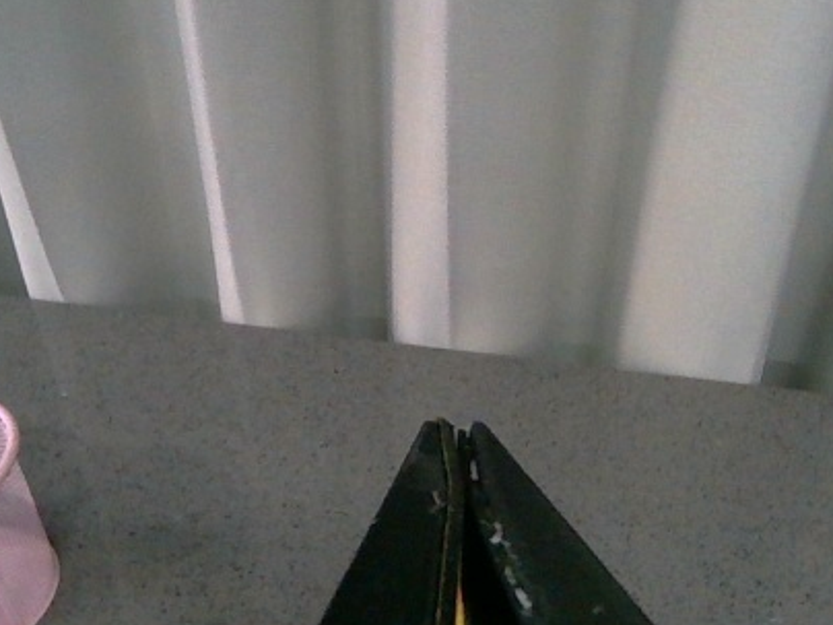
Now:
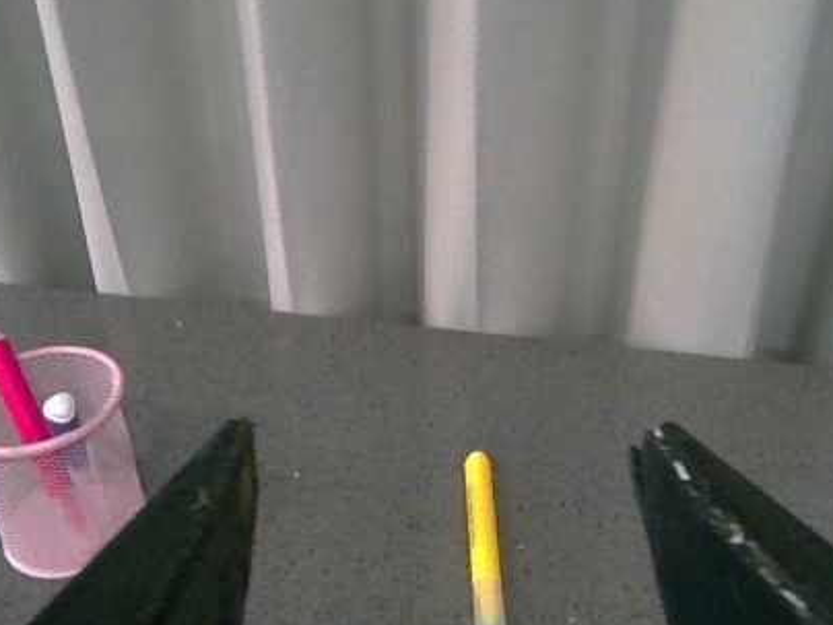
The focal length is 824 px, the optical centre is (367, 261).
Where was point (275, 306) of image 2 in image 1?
[225, 315]
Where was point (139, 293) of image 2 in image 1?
[73, 299]
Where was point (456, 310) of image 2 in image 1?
[428, 322]
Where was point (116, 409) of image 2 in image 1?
[12, 470]
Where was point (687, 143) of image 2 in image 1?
[694, 144]
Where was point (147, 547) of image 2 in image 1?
on the gripper
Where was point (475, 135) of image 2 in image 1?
[447, 133]
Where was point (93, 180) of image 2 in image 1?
[13, 176]
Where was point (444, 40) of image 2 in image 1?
[411, 21]
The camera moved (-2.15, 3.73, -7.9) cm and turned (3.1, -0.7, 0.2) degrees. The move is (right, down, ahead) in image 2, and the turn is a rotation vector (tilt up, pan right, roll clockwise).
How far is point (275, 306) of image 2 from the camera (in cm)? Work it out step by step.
In image 1: (225, 315)
Lens distortion: small
Corrected for the turn = (225, 315) rotated by (-3.1, 0.7, -0.2) degrees = (235, 360)
Shift in y = 360 - 306 = 54 px
Pixels from centre = 360 - 261 = 99 px
Depth = (focal length * move down - pixels from centre * move ahead) / shift = (824 * 3.73 - 99 * (-7.9)) / 54 = (3073.52 - (-782.1)) / 54 = 3855.62 / 54 = 71.4 cm
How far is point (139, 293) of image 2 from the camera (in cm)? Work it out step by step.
In image 1: (73, 299)
Lens distortion: small
Corrected for the turn = (73, 299) rotated by (-3.1, 0.7, -0.2) degrees = (83, 345)
Shift in x = 83 - 139 = -56 px
Pixels from centre = 83 - 367 = -284 px
Depth = (focal length * move right - pixels from centre * move ahead) / shift = (824 * (-2.15) - (-284) * (-7.9)) / (-56) = (-1771.6 - 2243.6) / (-56) = -4015.2 / (-56) = 71.7 cm
